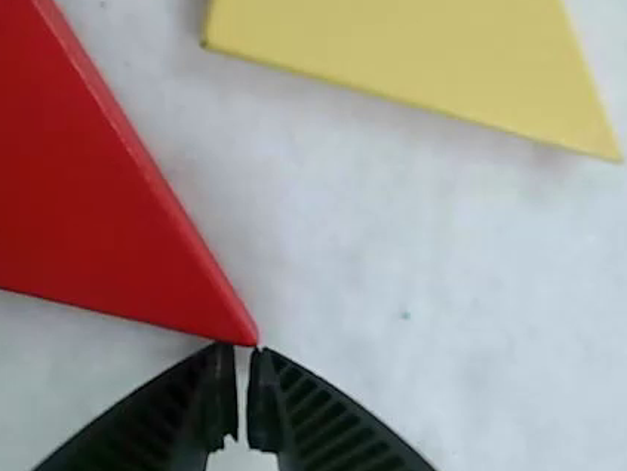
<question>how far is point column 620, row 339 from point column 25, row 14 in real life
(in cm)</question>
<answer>12.1 cm.</answer>
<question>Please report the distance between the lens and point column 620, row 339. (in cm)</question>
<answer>13.8 cm.</answer>
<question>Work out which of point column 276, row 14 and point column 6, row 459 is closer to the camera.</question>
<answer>Point column 276, row 14.</answer>
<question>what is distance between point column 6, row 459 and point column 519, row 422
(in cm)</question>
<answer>10.4 cm.</answer>
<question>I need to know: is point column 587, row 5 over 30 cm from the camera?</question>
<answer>No.</answer>
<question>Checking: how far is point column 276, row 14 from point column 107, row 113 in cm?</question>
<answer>2.9 cm.</answer>
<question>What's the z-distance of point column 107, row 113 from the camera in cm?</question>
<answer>10.1 cm.</answer>
